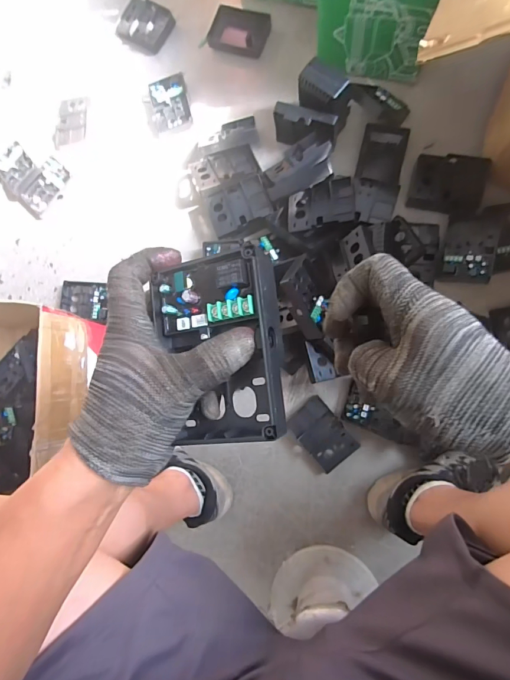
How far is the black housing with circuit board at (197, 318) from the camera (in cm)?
25.6
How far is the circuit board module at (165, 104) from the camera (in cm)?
82.3
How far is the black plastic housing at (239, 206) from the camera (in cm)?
76.0
